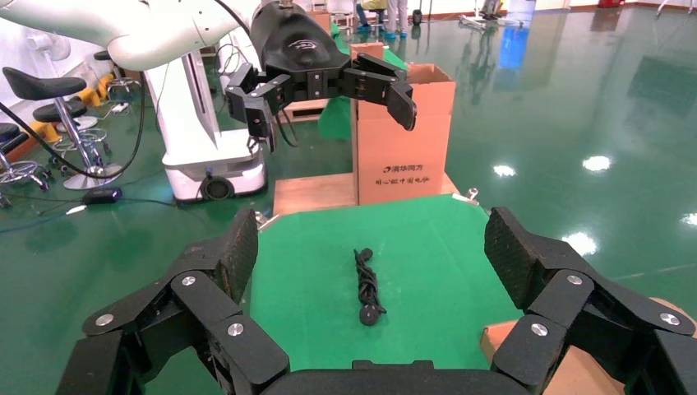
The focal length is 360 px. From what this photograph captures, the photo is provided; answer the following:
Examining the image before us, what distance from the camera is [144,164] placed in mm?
2603

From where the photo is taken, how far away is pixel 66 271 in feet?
5.577

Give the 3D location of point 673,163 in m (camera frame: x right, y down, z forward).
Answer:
(2.001, -0.236, 2.201)

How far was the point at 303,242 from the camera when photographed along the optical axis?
2.878 ft

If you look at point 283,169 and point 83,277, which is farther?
point 283,169

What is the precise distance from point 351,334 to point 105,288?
1.477 m

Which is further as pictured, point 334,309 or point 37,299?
point 37,299

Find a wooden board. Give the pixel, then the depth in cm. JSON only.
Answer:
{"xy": [316, 191], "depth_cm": 217.9}

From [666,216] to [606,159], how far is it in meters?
0.599

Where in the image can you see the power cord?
[367, 289]

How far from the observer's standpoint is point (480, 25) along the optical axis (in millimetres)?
5309

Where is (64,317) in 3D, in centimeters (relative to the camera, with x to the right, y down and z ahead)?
(-119.5, 48.3, 148.1)

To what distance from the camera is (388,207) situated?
0.984 m

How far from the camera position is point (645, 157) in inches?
89.49

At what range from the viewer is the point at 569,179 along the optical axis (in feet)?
6.814

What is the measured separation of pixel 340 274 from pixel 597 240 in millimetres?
1461

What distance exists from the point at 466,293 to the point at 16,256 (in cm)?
221.8

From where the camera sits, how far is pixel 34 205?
2.197 meters

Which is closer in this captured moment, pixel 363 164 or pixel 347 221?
pixel 347 221
